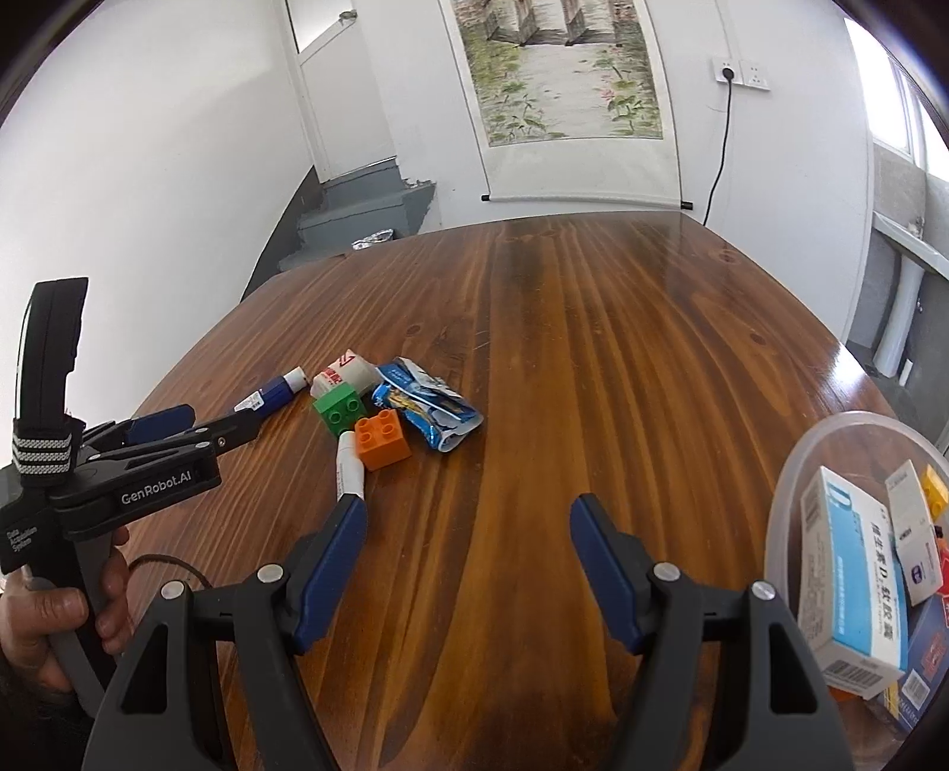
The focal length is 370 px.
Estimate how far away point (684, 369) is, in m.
0.246
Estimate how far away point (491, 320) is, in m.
0.355
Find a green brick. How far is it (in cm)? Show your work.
Pixel: (341, 408)
Edge pixels: (324, 421), (359, 396)
Size in pixels = √((359 - 324)² + (421 - 396)²) = 43 px
True size ≈ 3.1 cm
Depth = focal length · true size / size in pixels = 370 · 3.1 / 43 = 26.7 cm
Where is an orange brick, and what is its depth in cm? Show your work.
Pixel: (380, 443)
Edge pixels: (356, 448), (402, 431)
Size in pixels = √((402 - 356)² + (448 - 431)²) = 49 px
True size ≈ 3.2 cm
Depth = focal length · true size / size in pixels = 370 · 3.2 / 49 = 24.2 cm
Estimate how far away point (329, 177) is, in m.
1.765
